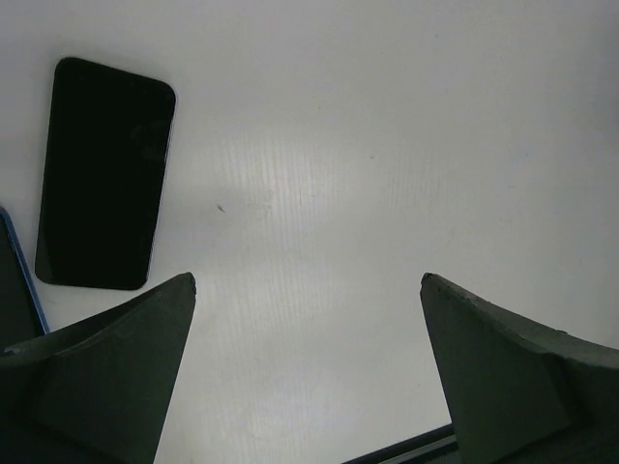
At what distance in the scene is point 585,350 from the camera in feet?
0.240

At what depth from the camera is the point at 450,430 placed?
1.438 feet

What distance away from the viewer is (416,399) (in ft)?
1.328

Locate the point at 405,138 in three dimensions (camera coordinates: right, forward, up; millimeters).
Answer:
(83, 333, 87)

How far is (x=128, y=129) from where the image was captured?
0.245m

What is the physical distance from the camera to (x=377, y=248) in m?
0.346

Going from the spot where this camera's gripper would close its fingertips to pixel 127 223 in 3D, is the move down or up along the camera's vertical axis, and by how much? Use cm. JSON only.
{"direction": "up", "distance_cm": 2.7}

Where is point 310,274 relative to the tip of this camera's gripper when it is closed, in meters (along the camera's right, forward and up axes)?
(0.001, 0.175, -0.014)

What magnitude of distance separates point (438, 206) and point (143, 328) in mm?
312

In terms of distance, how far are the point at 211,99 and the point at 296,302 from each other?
0.569ft

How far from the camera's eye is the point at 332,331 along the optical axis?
13.59 inches

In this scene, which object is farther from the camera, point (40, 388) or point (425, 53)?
point (425, 53)

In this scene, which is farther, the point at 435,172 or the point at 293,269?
the point at 435,172

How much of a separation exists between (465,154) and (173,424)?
353 mm

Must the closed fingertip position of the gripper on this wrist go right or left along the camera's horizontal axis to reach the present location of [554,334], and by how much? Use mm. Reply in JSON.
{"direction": "right", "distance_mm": 57}

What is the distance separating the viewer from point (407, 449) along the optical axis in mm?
417

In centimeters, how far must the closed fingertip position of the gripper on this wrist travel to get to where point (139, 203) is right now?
16.3

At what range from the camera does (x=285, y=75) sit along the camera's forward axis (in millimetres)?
283

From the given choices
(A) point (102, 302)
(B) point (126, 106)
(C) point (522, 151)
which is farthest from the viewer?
(C) point (522, 151)

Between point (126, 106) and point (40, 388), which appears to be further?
point (126, 106)

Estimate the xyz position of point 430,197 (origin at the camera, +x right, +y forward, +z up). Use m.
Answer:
(0.112, 0.357, 0.038)

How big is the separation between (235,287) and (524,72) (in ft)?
1.131

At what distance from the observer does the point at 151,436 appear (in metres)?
0.109

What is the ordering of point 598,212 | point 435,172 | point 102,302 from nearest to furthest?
point 102,302
point 435,172
point 598,212

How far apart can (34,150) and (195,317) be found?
0.508 feet

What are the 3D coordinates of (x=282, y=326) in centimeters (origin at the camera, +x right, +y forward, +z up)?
(-2.5, 32.5, -7.5)

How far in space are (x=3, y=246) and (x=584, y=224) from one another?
0.565 m
